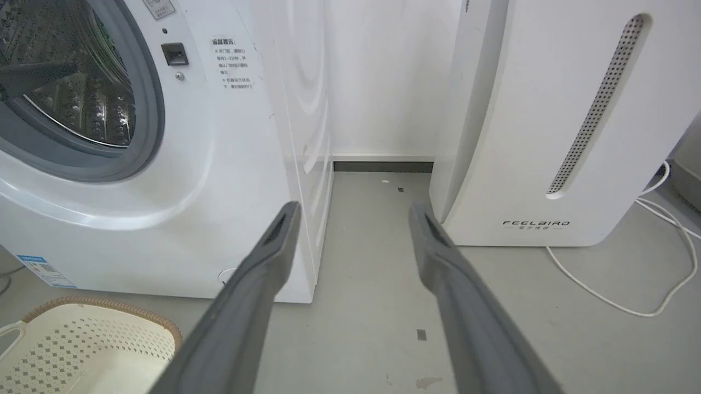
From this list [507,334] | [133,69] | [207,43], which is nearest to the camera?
[507,334]

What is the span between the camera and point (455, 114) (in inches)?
21.54

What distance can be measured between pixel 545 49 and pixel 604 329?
0.533m

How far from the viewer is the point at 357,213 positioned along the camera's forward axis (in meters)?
0.797

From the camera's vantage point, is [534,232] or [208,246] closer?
[208,246]

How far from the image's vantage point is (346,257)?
2.197 ft

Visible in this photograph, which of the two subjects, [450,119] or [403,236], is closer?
[450,119]

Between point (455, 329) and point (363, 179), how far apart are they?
0.873 meters

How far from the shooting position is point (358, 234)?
0.731 meters

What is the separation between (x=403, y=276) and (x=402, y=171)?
432 millimetres

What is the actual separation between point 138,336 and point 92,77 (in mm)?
495

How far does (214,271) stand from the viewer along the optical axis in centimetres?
48.4

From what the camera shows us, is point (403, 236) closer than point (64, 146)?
No

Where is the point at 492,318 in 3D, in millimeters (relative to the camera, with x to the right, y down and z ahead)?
(35, 31, 66)

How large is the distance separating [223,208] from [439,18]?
66.2 cm

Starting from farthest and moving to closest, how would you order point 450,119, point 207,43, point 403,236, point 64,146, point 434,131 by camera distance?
point 434,131, point 403,236, point 450,119, point 64,146, point 207,43

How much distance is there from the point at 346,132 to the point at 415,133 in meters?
0.220

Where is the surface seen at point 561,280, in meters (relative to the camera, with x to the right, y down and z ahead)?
(0.474, 0.194, 0.588)

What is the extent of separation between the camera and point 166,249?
45.0cm

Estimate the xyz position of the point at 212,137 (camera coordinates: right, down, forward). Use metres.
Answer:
(-0.161, -0.068, 0.317)

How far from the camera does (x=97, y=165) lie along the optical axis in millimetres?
380

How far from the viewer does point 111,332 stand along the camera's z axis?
44.9 cm

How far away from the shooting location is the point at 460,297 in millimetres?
72
